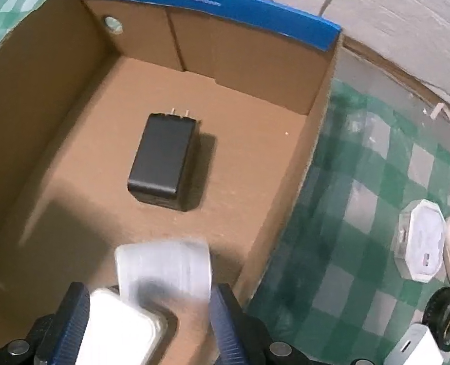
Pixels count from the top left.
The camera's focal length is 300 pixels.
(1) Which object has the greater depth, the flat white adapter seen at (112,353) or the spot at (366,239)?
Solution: spot at (366,239)
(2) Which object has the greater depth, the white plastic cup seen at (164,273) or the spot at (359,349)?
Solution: spot at (359,349)
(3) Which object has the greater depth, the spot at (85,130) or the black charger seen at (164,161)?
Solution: spot at (85,130)
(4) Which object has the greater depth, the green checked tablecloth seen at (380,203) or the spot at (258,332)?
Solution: green checked tablecloth seen at (380,203)
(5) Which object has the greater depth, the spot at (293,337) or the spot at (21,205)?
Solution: spot at (21,205)
